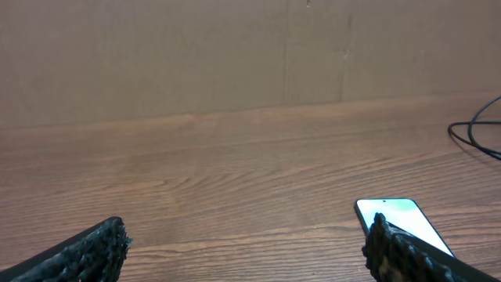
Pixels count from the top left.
Lining my fingers up with the phone takes a sideways move of 18.5 centimeters to the right.
The gripper's remaining advance to be level with the phone is 16.8 centimeters.
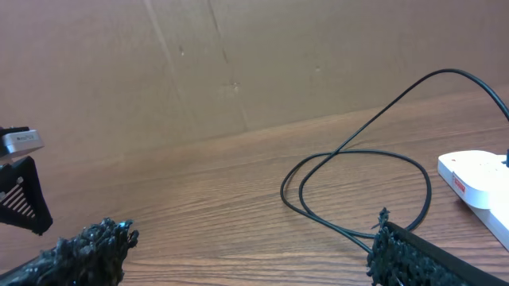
Lining my fingers up with the white power strip takes a sideways move of 24.7 centimeters to the right.
The gripper's remaining advance to be level with the white power strip is 17.9 centimeters.
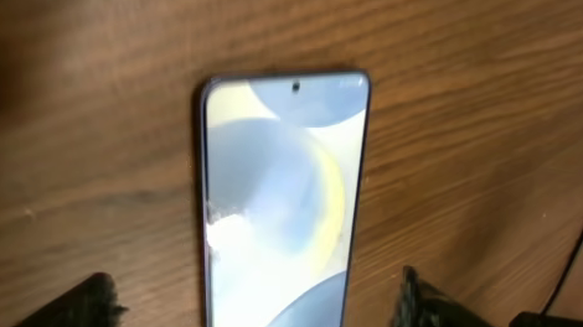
Lining my fingers up with the phone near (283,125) takes a sideways move of 0.9 centimeters to the right.
The gripper's remaining advance to be level with the phone is 7.3 centimeters.
